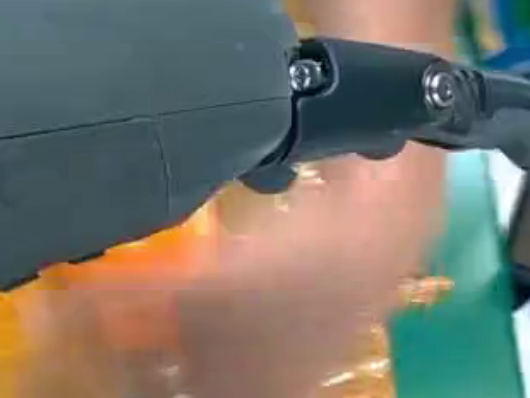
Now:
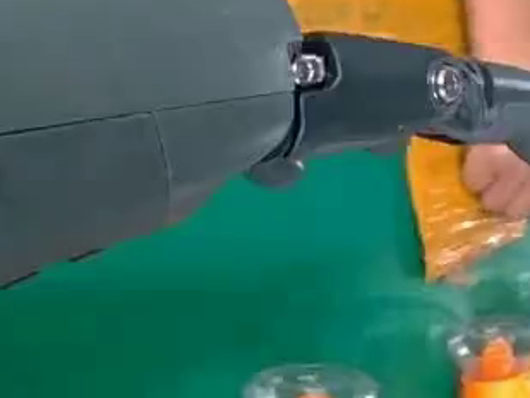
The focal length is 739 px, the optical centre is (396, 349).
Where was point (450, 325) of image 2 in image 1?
out of view
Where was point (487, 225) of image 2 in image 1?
out of view
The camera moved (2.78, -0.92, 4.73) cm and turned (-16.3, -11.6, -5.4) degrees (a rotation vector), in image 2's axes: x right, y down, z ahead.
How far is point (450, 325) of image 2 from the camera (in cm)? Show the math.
In image 1: out of view, so can't triangulate
Depth by eye ~ 48.0 cm
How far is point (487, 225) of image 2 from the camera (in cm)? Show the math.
In image 1: out of view, so can't triangulate
Depth by eye ~ 47.1 cm
